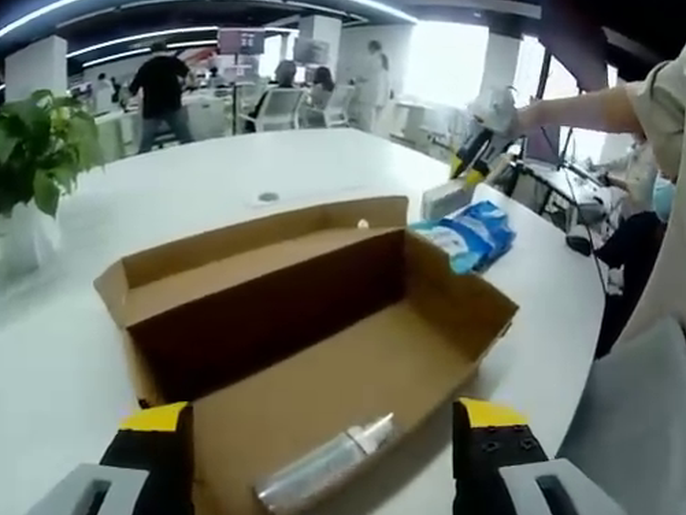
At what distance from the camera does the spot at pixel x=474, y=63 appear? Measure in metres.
3.732 m

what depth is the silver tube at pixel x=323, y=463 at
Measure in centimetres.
15.8 cm

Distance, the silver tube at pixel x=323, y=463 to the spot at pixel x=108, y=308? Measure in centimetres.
18.3 cm

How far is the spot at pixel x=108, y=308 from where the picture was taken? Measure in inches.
5.8 in

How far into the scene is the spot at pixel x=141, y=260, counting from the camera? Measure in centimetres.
27.7 cm

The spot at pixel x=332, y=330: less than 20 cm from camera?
no

